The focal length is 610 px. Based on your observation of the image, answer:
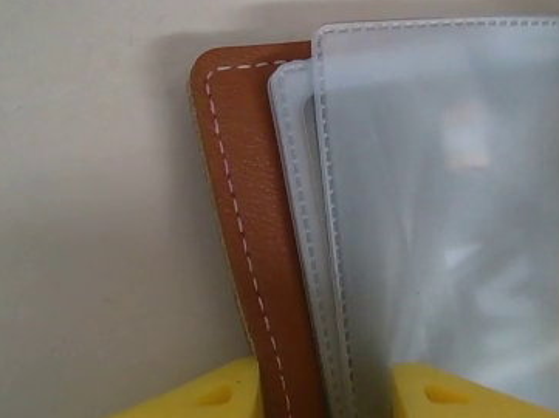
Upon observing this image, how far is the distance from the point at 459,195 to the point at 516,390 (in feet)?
0.112

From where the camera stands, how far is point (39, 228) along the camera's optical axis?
94 mm

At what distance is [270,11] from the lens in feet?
0.340

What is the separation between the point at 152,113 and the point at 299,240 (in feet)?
0.104

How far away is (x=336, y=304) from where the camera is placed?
91mm

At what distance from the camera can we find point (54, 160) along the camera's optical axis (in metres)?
0.095

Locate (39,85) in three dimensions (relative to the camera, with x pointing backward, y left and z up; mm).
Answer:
(-95, 37, 19)

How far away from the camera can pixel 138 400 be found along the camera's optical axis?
9.7 cm

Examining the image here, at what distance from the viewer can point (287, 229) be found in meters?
0.090

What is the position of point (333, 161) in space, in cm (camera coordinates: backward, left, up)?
(-9.0, -0.8, 0.7)

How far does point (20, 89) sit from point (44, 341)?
3.8cm

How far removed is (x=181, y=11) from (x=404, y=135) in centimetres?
4.2

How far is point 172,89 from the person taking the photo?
9.9 centimetres

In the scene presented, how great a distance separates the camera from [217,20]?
102 millimetres

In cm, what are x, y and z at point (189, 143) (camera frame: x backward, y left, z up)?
(-10.0, 1.4, 1.1)

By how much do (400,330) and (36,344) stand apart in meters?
0.054

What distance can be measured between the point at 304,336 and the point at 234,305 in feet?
0.049

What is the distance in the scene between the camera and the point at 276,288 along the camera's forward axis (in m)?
0.090
